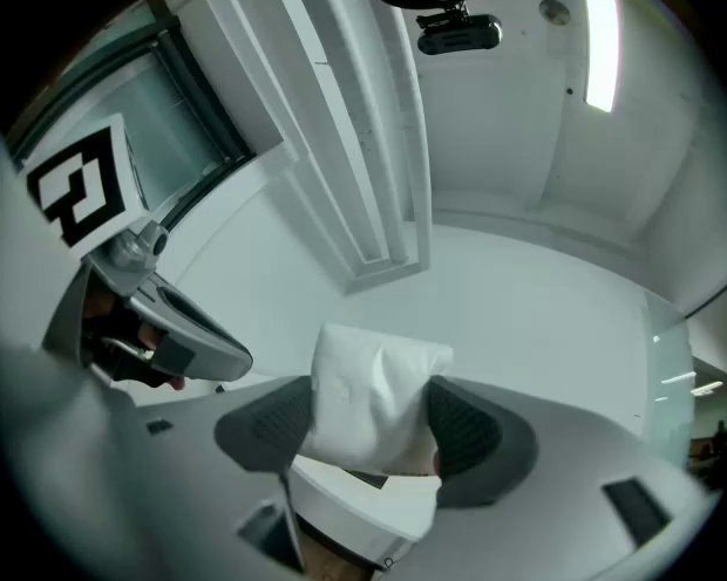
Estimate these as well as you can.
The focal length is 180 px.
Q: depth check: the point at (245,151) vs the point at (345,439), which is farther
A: point at (245,151)
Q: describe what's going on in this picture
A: a gripper is holding a soft-looking white item between its two dark finger pads in a bright room with pale walls. another gripper with a patterned cube on it is visible on the left, near a dark-framed window. a lit strip light and some long pipes or beams run along the ceiling.
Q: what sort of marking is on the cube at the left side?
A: a black and white square marker pattern
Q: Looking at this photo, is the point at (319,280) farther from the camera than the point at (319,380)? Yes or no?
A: yes
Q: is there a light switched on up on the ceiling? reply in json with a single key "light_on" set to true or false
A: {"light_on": true}
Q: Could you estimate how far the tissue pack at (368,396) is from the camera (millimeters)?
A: 88
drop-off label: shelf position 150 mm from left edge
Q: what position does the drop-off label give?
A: 150 mm from the left edge
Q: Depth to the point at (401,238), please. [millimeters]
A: 1180
